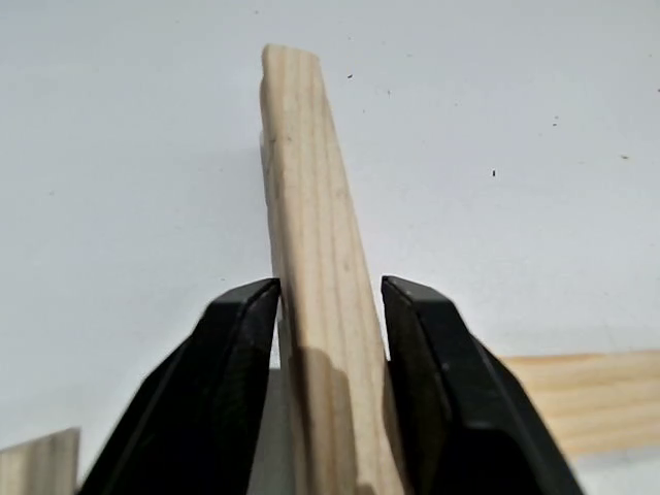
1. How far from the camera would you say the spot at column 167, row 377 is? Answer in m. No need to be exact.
Somewhere near 0.06 m.
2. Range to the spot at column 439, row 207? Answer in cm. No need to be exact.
I'd estimate 14 cm.
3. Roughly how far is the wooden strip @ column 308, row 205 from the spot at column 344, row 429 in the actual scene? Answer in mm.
Best guess: 64 mm.
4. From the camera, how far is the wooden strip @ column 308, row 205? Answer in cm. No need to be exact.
I'd estimate 10 cm.
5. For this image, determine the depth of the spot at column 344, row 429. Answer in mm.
Estimated at 70 mm.
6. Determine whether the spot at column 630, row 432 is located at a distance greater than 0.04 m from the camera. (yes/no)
Yes.
